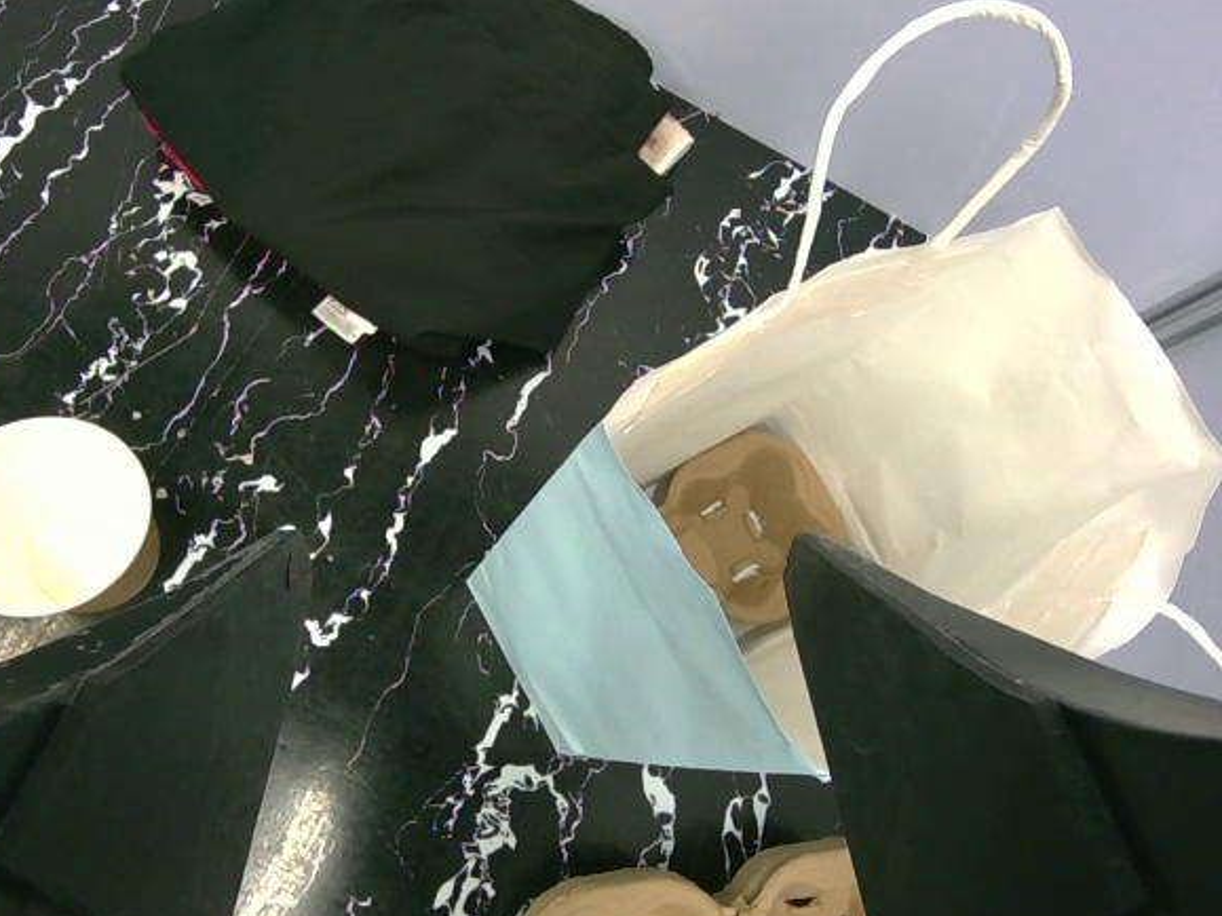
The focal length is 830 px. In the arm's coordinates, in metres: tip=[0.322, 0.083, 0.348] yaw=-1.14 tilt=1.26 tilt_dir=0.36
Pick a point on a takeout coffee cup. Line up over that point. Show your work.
Takeout coffee cup: pixel (36, 518)
Where the gripper would land: (412, 701)
Gap right in the picture ~ -0.191 m
Gap up in the picture ~ 0.079 m
Picture right, in the arm's axes = (cos(yaw), sin(yaw)) = (cos(-1.14), sin(-1.14)) = (0.418, -0.909)
Picture up, in the arm's axes = (-sin(yaw), cos(yaw)) = (0.909, 0.418)
Move = gap right * picture right + gap up * picture up = -0.191 * (0.418, -0.909) + 0.079 * (0.909, 0.418) = (-0.008, 0.207) m
Goal = tip + move = (0.322, 0.083) + (-0.008, 0.207) = (0.314, 0.290) m
Length of the move = sqrt((-0.008)**2 + 0.207**2) = 0.207 m
Lined up before moving (within 0.02 m)? 0.207 >= 0.02, so no
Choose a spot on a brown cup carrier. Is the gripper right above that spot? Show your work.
Brown cup carrier: pixel (741, 499)
Where the gripper would land: (412, 701)
Gap right in the picture ~ 0.196 m
Gap up in the picture ~ 0.124 m
Picture right, in the arm's axes = (cos(yaw), sin(yaw)) = (cos(-1.14), sin(-1.14)) = (0.418, -0.909)
Picture up, in the arm's axes = (-sin(yaw), cos(yaw)) = (0.909, 0.418)
Move = gap right * picture right + gap up * picture up = 0.196 * (0.418, -0.909) + 0.124 * (0.909, 0.418) = (0.195, -0.126) m
Goal = tip + move = (0.322, 0.083) + (0.195, -0.126) = (0.517, -0.043) m
Length of the move = sqrt(0.195**2 + (-0.126)**2) = 0.232 m
Lined up (within 0.02 m)? 0.232 >= 0.02, so no
